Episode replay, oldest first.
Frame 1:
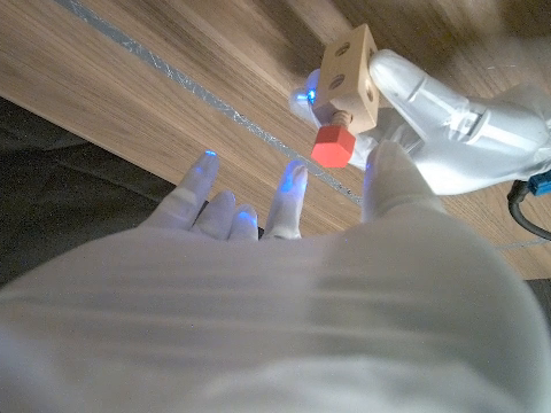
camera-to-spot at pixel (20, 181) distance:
38.9 cm.
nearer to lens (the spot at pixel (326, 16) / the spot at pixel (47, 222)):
The spot at pixel (326, 16).
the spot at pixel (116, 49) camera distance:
31.4 cm.
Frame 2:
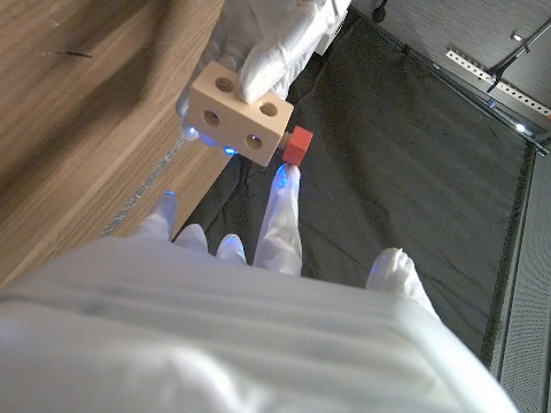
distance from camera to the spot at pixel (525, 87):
187.4 cm.
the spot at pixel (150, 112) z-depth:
28.7 cm.
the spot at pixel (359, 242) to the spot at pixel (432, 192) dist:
30.6 cm.
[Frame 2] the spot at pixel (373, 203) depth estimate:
75.4 cm.
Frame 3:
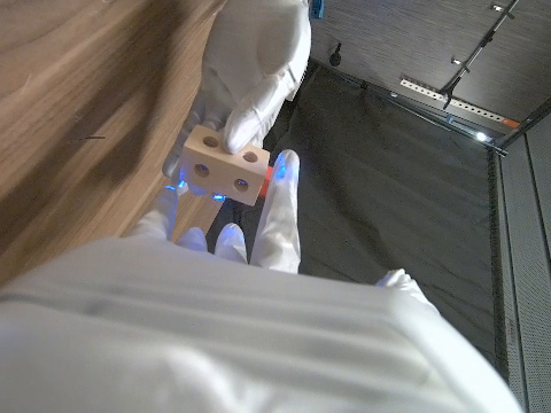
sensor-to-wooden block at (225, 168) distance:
18.0 cm.
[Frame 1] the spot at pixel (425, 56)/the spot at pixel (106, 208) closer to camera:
The spot at pixel (425, 56).
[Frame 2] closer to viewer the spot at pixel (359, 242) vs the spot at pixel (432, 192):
The spot at pixel (359, 242).
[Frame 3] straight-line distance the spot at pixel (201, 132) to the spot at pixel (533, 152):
248.6 cm.
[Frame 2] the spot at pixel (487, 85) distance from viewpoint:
194.6 cm.
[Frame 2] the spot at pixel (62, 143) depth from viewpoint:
19.9 cm.
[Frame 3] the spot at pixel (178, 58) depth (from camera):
29.4 cm.
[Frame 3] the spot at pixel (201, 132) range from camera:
18.4 cm.
